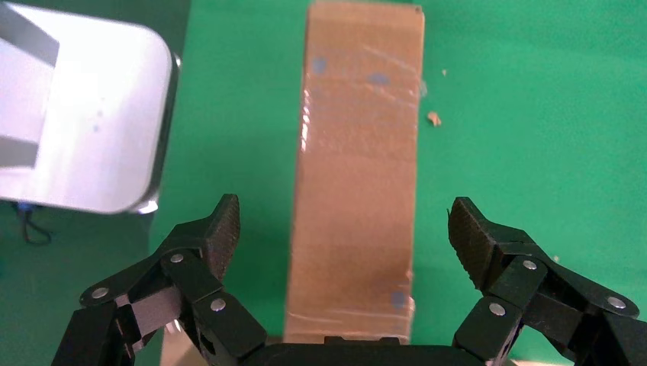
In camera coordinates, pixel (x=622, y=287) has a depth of 39.3 centimeters.
